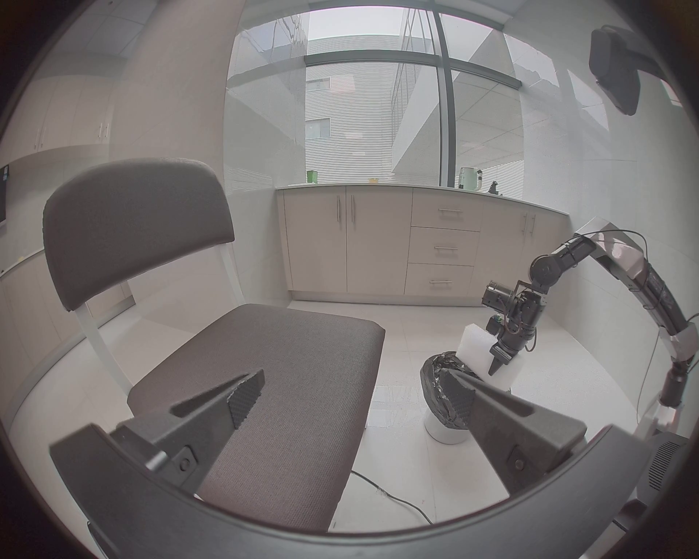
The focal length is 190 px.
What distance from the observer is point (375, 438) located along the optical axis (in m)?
0.503

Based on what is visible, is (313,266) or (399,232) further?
(313,266)

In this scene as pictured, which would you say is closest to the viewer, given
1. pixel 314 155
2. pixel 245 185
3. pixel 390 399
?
pixel 390 399

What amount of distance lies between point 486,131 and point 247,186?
1.879m

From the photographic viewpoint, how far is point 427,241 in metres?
1.059

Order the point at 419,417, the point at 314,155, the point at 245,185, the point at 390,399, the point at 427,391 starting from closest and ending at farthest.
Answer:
the point at 427,391
the point at 419,417
the point at 390,399
the point at 245,185
the point at 314,155

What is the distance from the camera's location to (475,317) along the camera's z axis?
112.5 centimetres

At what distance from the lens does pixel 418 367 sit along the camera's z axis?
790mm

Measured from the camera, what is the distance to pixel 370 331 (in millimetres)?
353

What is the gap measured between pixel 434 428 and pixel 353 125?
1.962 meters

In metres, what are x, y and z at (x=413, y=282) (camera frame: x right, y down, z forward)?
(0.415, 0.014, 1.170)

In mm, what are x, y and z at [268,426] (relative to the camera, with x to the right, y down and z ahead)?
(-93, 169, 173)

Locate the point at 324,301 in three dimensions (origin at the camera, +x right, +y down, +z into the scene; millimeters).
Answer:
(-177, 155, 1348)

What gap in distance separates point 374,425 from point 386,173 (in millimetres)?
1648

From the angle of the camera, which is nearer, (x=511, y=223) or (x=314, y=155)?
(x=511, y=223)

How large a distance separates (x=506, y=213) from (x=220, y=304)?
66.28 inches

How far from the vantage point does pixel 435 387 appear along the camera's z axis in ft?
1.423

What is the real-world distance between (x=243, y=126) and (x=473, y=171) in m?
1.485

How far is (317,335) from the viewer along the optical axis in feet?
1.108

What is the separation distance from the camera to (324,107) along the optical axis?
4.117ft

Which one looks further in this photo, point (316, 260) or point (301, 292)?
point (301, 292)

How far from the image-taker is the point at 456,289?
1.156 m

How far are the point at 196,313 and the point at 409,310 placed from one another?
4.236 ft
